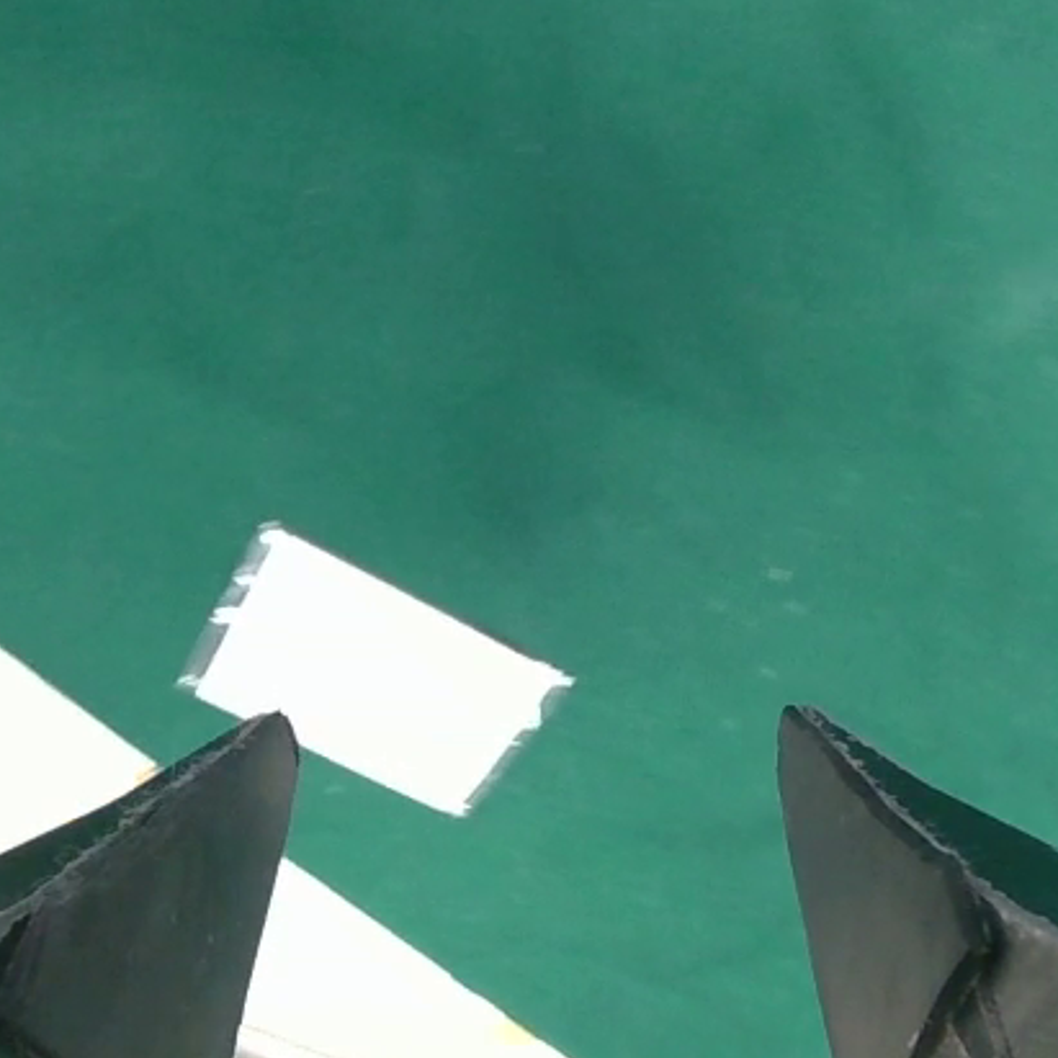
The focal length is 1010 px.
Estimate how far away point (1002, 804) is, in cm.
24.0
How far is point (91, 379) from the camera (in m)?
0.190
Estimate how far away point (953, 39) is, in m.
0.159
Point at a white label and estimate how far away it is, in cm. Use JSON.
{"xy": [374, 675], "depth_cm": 22.3}
